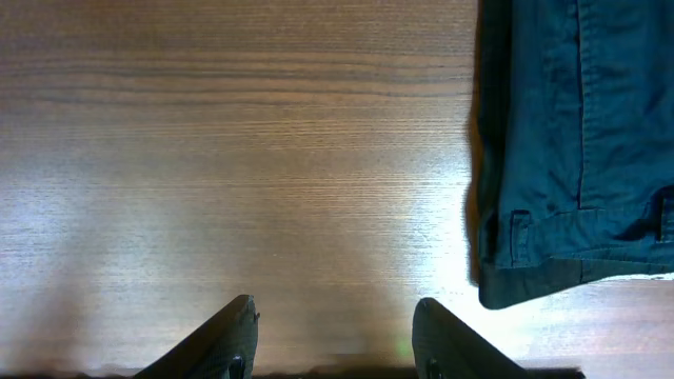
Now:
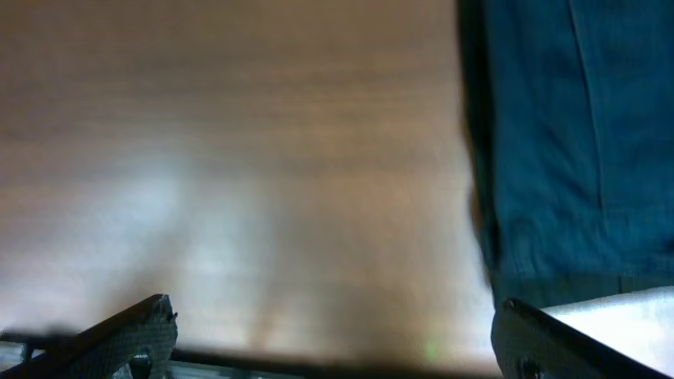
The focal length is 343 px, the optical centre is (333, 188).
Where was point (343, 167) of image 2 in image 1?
[350, 163]
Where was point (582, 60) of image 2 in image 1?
[583, 74]
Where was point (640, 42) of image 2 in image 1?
[627, 64]
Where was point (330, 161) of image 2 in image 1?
[336, 156]
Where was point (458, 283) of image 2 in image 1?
[445, 279]
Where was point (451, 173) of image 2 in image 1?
[453, 171]
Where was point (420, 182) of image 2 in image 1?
[424, 180]
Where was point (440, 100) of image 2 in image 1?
[453, 101]
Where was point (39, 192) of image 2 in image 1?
out of view
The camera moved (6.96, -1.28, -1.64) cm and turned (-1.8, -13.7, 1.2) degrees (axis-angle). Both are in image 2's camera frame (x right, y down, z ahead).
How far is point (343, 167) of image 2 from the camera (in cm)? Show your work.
In image 1: (350, 163)
Lens distortion: small
Without the rotation = (350, 163) rotated by (1.8, 13.7, -1.2) degrees = (434, 150)
Parallax in x = 434 − 343 = 91 px
Pixels from centre = 434 − 333 = 101 px
Depth = (focal length × move right − pixels from centre × move ahead) ÷ parallax = (343 × 6.96 − 101 × (-1.64)) ÷ 91 = (2387.28 − (-165.64)) ÷ 91 = 2552.92 ÷ 91 = 28.1 cm
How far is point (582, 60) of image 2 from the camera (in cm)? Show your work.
In image 1: (583, 74)
Lens distortion: small
Without the rotation = (583, 74) rotated by (1.8, 13.7, -1.2) degrees = (740, 24)
Parallax in x = 740 − 582 = 158 px
Pixels from centre = 740 − 333 = 407 px
Depth = (focal length × move right − pixels from centre × move ahead) ÷ parallax = (343 × 6.96 − 407 × (-1.64)) ÷ 158 = (2387.28 − (-667.48)) ÷ 158 = 3054.76 ÷ 158 = 19.3 cm
